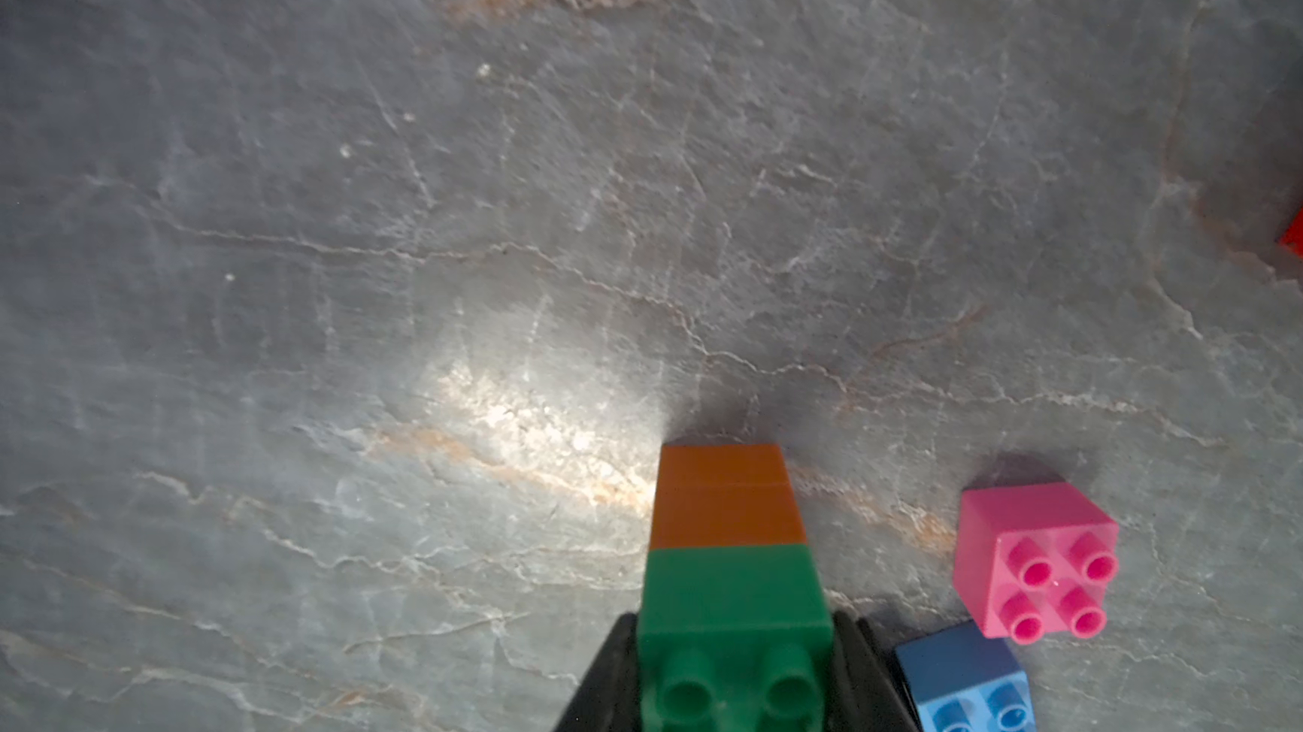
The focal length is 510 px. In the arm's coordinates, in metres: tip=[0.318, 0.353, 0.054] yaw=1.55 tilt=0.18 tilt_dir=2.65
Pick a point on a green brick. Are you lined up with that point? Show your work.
Green brick: at (734, 591)
Spot straight below the gripper: (729, 647)
Error right in the image ≈ 0.001 m
Error up in the image ≈ 0.015 m
Image right, in the arm's axes = (cos(yaw), sin(yaw)) = (cos(1.55), sin(1.55)) = (0.021, 1.000)
Image up, in the arm's axes = (-sin(yaw), cos(yaw)) = (-1.000, 0.021)
Move = error right × image right + error up × image up = 0.001 × (0.021, 1.000) + 0.015 × (-1.000, 0.021) = (-0.015, 0.001) m
Target = tip + move = (0.318, 0.353) + (-0.015, 0.001) = (0.303, 0.354) m
Distance to move = √((-0.015)² + 0.001²) = 0.015 m
Lined up (within 0.02 m)? 0.015 < 0.02, so yes
